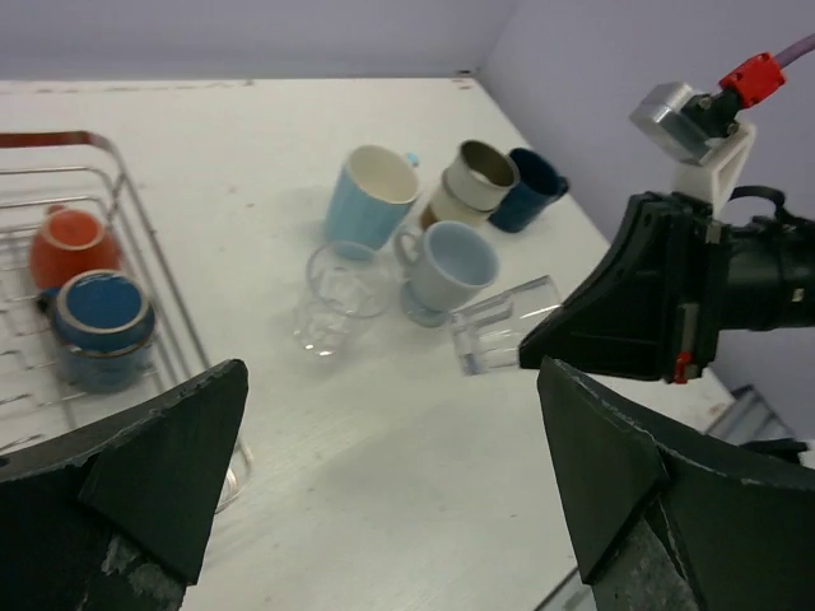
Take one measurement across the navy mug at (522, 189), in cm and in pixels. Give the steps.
Physical span: about 11.7 cm
Opposite edges: (491, 223), (547, 163)
Span in pixels = sqrt((547 - 491)^2 + (223 - 163)^2) = 82 px
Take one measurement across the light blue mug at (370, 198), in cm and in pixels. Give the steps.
Physical span: about 7.8 cm
Opposite edges: (335, 188), (409, 209)
Span in pixels = sqrt((409 - 335)^2 + (209 - 188)^2) = 77 px
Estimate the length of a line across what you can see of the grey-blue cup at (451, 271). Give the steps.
Physical span: about 9.5 cm
Opposite edges: (408, 277), (498, 266)
Span in pixels = sqrt((498 - 408)^2 + (277 - 266)^2) = 91 px
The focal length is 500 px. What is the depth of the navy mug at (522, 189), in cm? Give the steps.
Distance from the camera = focal length * physical span / span in pixels = 500 * 11.7 / 82 = 71.3 cm
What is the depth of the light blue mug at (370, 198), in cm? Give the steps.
Distance from the camera = focal length * physical span / span in pixels = 500 * 7.8 / 77 = 50.6 cm
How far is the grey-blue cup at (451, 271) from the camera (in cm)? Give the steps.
Distance from the camera = focal length * physical span / span in pixels = 500 * 9.5 / 91 = 52.2 cm
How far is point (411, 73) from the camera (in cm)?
88.5
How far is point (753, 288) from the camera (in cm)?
25.7
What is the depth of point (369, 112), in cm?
73.5
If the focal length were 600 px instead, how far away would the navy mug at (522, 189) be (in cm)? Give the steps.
Distance from the camera = focal length * physical span / span in pixels = 600 * 11.7 / 82 = 85.6 cm
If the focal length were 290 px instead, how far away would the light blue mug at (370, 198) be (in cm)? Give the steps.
Distance from the camera = focal length * physical span / span in pixels = 290 * 7.8 / 77 = 29.4 cm
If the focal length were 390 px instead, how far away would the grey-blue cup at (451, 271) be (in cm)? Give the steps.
Distance from the camera = focal length * physical span / span in pixels = 390 * 9.5 / 91 = 40.7 cm
